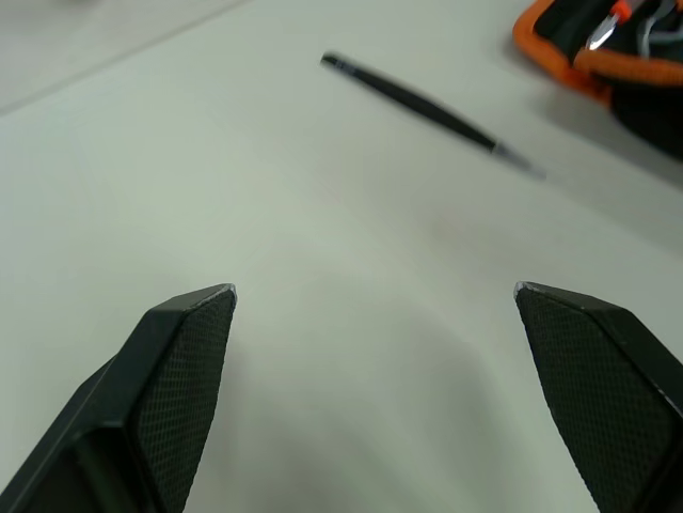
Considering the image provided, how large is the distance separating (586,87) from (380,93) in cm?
9.5

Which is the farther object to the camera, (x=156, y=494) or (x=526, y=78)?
(x=526, y=78)

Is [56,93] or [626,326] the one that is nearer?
[626,326]

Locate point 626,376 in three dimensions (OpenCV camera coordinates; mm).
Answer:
(43, 18, 63)

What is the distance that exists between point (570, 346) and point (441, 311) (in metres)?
0.05

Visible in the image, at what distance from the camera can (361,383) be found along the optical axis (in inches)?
4.59

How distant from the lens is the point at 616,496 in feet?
0.21

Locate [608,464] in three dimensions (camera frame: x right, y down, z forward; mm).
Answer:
(43, 34, 67)

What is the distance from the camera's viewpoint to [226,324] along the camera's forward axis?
96 millimetres

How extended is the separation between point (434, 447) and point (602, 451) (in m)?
0.04

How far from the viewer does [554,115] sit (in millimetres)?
186

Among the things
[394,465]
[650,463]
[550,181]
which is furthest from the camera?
[550,181]

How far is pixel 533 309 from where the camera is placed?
0.09 meters

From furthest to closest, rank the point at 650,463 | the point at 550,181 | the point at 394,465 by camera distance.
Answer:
1. the point at 550,181
2. the point at 394,465
3. the point at 650,463

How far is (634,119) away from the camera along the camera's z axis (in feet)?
0.59

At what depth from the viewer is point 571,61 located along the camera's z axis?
7.70 inches

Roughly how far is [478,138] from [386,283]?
8.9 centimetres

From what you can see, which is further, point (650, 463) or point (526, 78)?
point (526, 78)

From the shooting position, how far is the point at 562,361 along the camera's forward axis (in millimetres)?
81

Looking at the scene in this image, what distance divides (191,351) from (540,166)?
155 millimetres

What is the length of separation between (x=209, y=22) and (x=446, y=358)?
0.733 feet

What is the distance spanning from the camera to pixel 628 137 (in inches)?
6.98

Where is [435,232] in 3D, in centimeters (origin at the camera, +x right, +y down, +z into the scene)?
(3.4, -0.8, 15.1)
